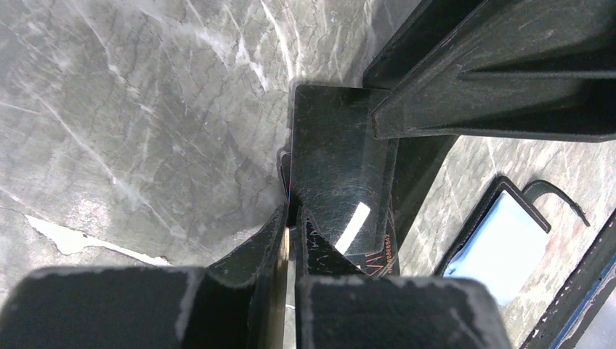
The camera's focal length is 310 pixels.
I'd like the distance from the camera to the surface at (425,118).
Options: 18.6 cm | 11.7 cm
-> 11.7 cm
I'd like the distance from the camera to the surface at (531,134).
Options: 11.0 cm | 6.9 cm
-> 11.0 cm
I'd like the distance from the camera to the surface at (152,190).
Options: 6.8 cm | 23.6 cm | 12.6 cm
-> 12.6 cm
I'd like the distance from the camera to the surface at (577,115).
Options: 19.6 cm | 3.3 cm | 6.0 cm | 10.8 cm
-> 10.8 cm
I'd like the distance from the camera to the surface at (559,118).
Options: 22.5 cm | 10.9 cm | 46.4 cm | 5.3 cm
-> 10.9 cm
